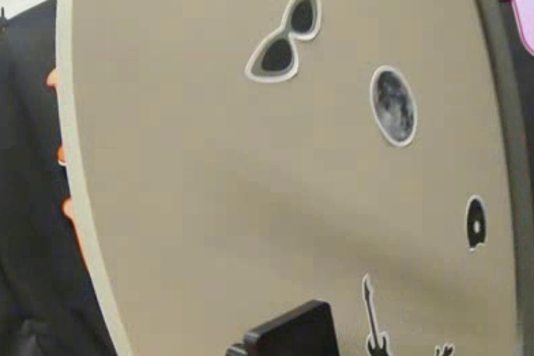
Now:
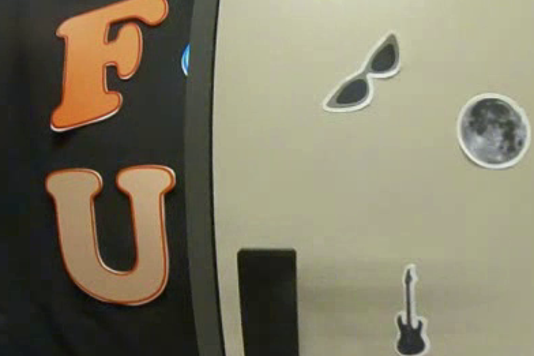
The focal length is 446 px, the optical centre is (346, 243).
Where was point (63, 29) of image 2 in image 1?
[51, 78]
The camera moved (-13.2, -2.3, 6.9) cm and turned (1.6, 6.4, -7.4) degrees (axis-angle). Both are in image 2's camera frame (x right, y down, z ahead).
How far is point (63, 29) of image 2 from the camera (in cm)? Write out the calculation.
Match in image 1: (51, 78)
Lens distortion: too large to triangulate
Estimated depth ≈ 71.7 cm
